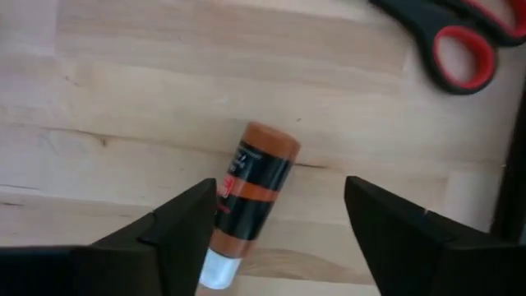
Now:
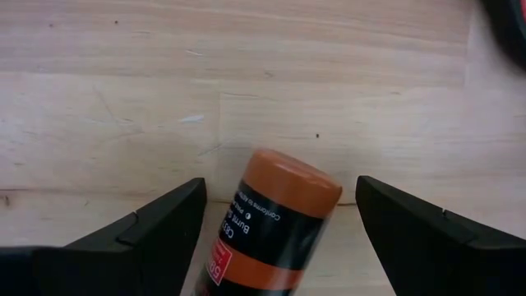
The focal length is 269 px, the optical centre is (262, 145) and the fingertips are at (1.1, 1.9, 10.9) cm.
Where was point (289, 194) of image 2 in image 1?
[268, 147]
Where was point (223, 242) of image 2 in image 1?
[229, 174]
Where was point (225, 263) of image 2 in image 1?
[230, 185]
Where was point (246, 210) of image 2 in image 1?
[242, 155]
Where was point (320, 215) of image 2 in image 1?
[286, 158]
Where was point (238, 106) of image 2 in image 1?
[248, 96]
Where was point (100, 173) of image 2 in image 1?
[160, 130]
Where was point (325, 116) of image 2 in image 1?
[304, 107]
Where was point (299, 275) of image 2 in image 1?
[275, 194]
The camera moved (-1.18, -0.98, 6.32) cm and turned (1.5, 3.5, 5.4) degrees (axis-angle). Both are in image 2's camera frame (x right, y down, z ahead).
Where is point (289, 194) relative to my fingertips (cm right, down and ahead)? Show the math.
In image 1: (268, 147)
Lens distortion: small
Corrected for the turn = (268, 147) rotated by (-1.5, -3.5, -5.4) degrees = (252, 154)
Disparity in y = 154 - 194 = -40 px
Pixels from centre = 154 - 145 = 9 px
Depth = (focal length · move down - pixels from centre · move ahead) / disparity = (269 · (-0.98) - 9 · 6.32) / (-40) = (-263.62 - 56.88) / (-40) = -320.5 / (-40) = 8.0 cm
Right of the camera = (x - centre x) · depth / focal length = (289 - 262) · 8.0 / 269 = 0.8 cm
Down from the camera = (y - centre y) · depth / focal length = (194 - 145) · 8.0 / 269 = 1.5 cm
From the fingertips = (right, down, depth) - fingertips = (0.8, 1.5, 8.0) - (1.1, 1.9, 10.9) = (-0.3, -0.4, -2.9) cm
Would closing now pinch that exact spot? maybe
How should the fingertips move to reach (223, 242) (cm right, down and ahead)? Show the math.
In image 1: (229, 174)
Lens distortion: small
Corrected for the turn = (229, 174) rotated by (-1.5, -3.5, -5.4) degrees = (215, 185)
Disparity in y = 185 - 242 = -57 px
Pixels from centre = 185 - 145 = 40 px
Depth = (focal length · move down - pixels from centre · move ahead) / disparity = (269 · (-0.98) - 40 · 6.32) / (-57) = (-263.62 - 252.8) / (-57) = -516.42 / (-57) = 9.1 cm
Right of the camera = (x - centre x) · depth / focal length = (223 - 262) · 9.1 / 269 = -1.3 cm
Down from the camera = (y - centre y) · depth / focal length = (242 - 145) · 9.1 / 269 = 3.3 cm
From the fingertips = (right, down, depth) - fingertips = (-1.3, 3.3, 9.1) - (1.1, 1.9, 10.9) = (-2.4, 1.4, -1.8) cm
Would closing now pinch that exact spot? maybe
